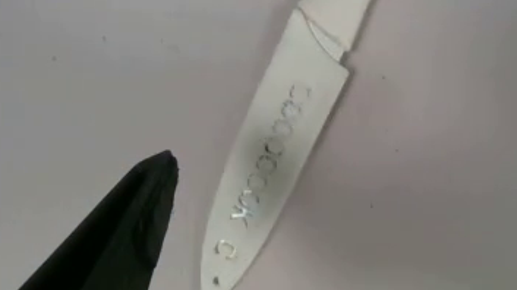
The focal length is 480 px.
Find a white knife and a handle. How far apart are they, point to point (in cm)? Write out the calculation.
White knife: at (302, 84), depth ≈ 17.3 cm
Handle: at (334, 8), depth ≈ 16.8 cm
Gap across the image ≈ 2.8 cm
Depth gap = 17.3 - 16.8 = 0.5 cm
Distance = √(gap across the image² + depth gap²) = √(2.8² + 0.5²) = 2.8 cm
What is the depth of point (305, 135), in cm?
17.5
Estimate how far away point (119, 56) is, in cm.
17.2
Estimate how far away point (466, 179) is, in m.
0.181
